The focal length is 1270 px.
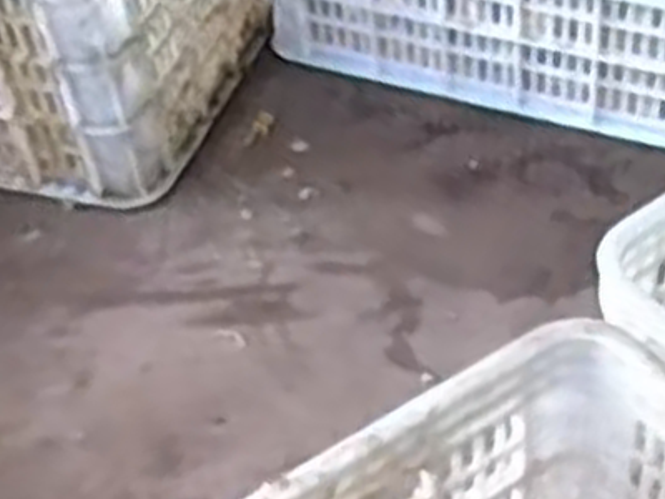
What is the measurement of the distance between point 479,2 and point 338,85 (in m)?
0.188

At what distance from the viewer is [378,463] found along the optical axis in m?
0.703

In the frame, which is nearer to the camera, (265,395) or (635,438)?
(635,438)

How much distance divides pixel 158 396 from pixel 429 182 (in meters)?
0.350

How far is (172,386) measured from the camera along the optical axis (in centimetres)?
113.8

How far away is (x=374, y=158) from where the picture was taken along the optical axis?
1.317 m

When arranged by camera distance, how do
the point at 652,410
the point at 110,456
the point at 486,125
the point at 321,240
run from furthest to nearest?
the point at 486,125 → the point at 321,240 → the point at 110,456 → the point at 652,410

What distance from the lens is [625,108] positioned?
1281 mm

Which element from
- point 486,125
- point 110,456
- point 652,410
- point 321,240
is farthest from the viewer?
point 486,125

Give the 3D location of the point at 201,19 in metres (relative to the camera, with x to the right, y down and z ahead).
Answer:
(-0.135, -0.241, 1.351)

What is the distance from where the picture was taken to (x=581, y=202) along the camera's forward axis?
1219 millimetres

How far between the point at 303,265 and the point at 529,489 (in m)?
0.449

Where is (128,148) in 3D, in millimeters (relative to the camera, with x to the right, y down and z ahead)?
(-194, -97, 1254)

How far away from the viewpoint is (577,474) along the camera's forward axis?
830 mm

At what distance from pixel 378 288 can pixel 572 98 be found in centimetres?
30.6

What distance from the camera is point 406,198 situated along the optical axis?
4.173ft

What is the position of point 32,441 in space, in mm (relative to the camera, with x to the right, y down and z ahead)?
(-247, 159, 1099)

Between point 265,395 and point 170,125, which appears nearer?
point 265,395

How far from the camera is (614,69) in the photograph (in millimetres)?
1257

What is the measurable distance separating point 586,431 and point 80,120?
638mm

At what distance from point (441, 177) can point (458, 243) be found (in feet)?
0.311

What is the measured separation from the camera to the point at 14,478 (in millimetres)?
1074

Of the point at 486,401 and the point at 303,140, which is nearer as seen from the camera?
the point at 486,401
